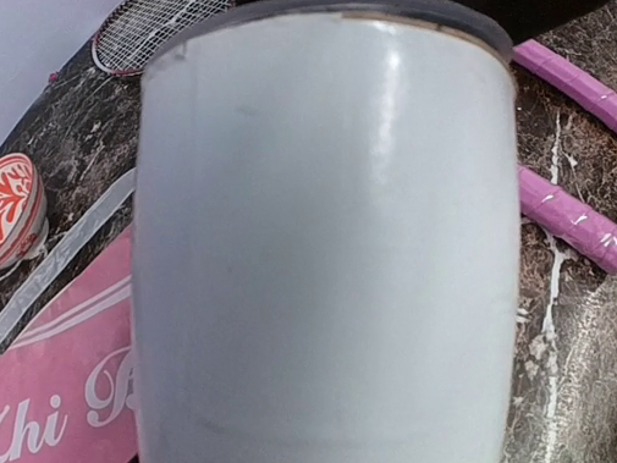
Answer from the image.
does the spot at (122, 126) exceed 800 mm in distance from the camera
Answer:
no
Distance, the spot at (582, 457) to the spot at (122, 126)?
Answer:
458 mm
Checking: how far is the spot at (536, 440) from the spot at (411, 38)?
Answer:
231 mm
